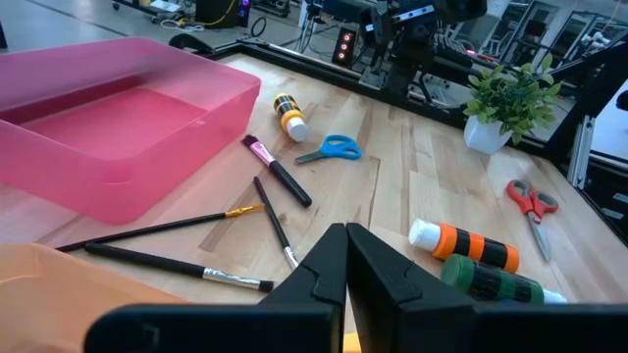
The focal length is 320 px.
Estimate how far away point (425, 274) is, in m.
0.069
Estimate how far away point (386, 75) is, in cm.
79.3
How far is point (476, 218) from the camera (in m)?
0.398
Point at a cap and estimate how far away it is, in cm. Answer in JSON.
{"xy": [424, 236], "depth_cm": 30.4}
